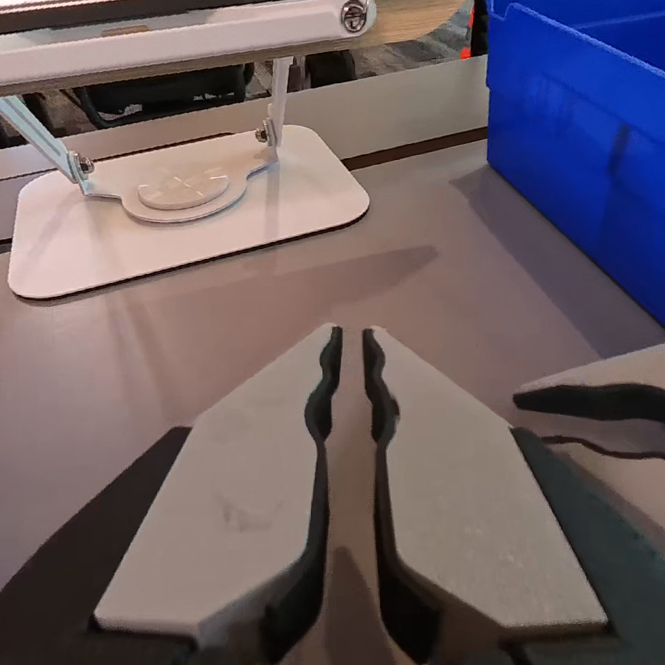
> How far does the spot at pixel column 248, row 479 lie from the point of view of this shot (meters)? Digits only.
0.083
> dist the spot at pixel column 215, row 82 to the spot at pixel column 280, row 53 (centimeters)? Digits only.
164.9
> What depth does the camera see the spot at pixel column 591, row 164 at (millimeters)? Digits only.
270
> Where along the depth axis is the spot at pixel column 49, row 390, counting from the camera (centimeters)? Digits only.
25.5
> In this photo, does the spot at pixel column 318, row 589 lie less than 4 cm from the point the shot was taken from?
Nope.
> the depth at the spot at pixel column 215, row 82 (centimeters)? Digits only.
173.4
